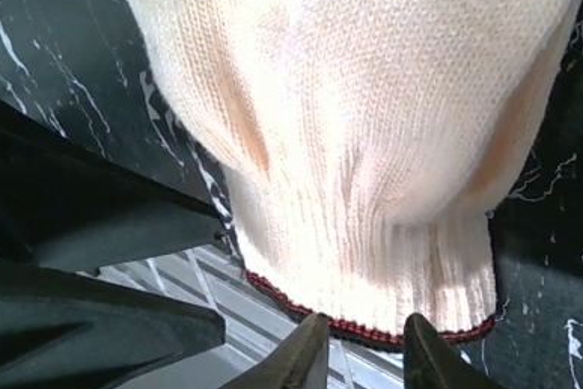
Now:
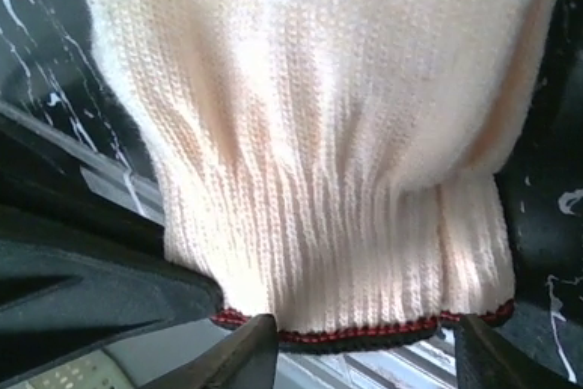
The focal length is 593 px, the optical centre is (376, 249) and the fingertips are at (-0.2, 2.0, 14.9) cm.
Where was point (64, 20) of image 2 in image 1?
[72, 65]
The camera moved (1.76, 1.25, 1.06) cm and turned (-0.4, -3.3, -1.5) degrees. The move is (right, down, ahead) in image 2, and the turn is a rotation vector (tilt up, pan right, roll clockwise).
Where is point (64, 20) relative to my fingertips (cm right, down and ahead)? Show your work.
Match in image 1: (72, 65)
Lens distortion: small
Without the rotation = (72, 65) rotated by (0.4, 3.3, 1.5) degrees = (118, 58)
Disparity in x = 118 - 64 = 54 px
Pixels from centre = 118 - 376 = -258 px
Depth = (focal length * move right - pixels from centre * move ahead) / disparity = (593 * 1.76 - (-258) * 1.06) / 54 = (1043.68 - (-273.48)) / 54 = 1317.16 / 54 = 24.4 cm
Right of the camera: about -13.1 cm
Down from the camera: about -9.5 cm
From the fingertips = (right, down, depth) - fingertips = (-13.1, -9.5, 24.4) - (-0.2, 2.0, 14.9) = (-12.9, -11.5, 9.5) cm
Between the fingers? no
